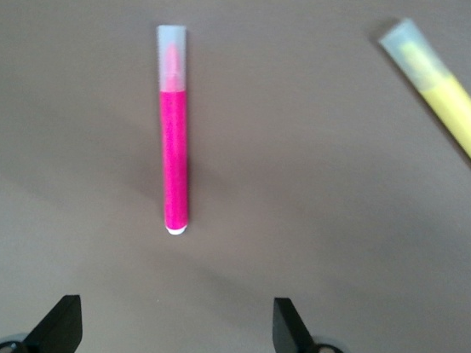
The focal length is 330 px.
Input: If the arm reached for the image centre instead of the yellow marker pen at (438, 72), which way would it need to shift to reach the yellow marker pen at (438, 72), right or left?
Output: Right
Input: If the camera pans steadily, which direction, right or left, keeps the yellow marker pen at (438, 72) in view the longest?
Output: Right
